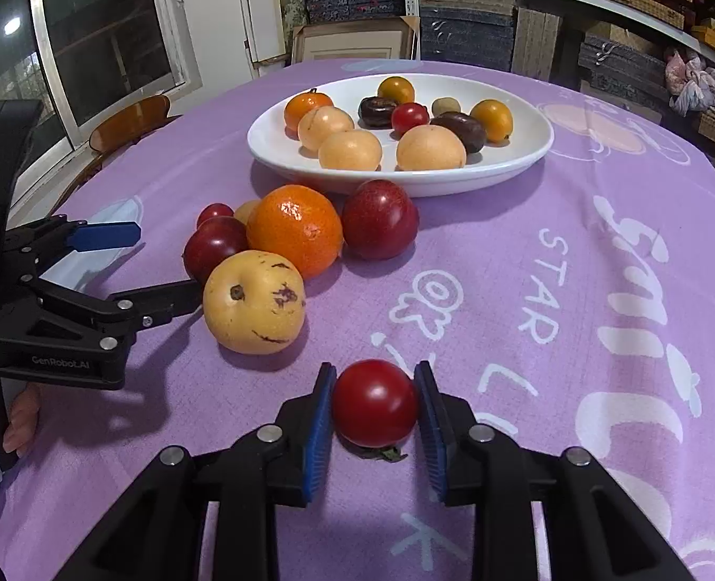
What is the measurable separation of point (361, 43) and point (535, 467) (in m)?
1.53

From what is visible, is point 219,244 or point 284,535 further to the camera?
point 219,244

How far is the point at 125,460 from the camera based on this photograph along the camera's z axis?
0.11 metres

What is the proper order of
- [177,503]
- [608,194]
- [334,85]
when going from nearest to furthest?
[177,503]
[608,194]
[334,85]

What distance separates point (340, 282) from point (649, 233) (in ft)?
0.77

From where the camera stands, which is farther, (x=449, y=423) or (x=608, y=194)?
(x=608, y=194)

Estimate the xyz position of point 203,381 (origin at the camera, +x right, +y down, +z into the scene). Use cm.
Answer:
(-7.5, 4.3, 13.9)

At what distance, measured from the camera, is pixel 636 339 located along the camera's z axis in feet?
0.39

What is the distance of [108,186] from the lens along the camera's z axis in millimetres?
332

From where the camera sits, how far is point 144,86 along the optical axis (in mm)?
948

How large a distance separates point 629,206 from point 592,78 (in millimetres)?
1096

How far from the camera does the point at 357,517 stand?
3.78 inches

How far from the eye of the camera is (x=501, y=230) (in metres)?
0.18

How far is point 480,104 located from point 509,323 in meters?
0.20

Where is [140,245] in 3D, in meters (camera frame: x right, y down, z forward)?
(-0.177, -0.036, 0.220)

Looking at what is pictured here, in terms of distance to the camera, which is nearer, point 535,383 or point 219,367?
point 535,383

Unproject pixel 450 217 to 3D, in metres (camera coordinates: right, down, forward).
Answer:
(0.058, -0.045, 0.193)

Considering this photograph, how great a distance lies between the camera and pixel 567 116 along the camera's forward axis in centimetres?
32.1

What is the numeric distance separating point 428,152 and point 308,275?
108 mm

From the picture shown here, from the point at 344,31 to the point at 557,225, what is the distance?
1473 mm

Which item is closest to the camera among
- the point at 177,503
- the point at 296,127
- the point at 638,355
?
the point at 177,503

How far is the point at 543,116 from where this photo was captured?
21.6 centimetres

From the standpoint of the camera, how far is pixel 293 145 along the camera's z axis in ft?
0.87
